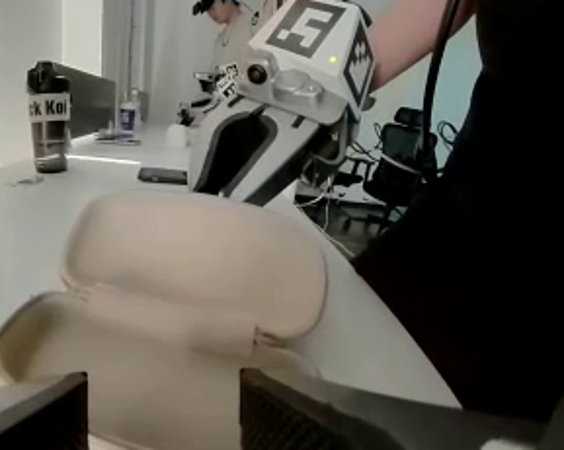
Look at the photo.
camera-to-point at 92,180 distance (cm)	43.9
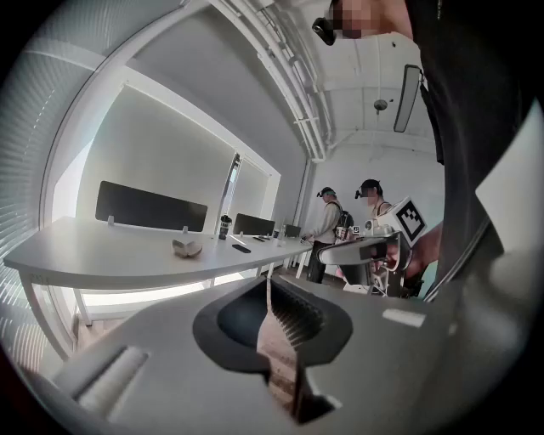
camera-to-point at 219,141 distance (cm)	117.7
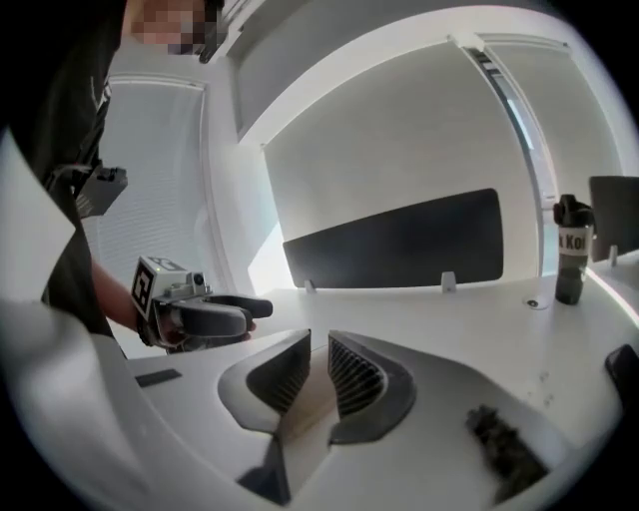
camera-to-point at 335,165 distance (cm)	63.5
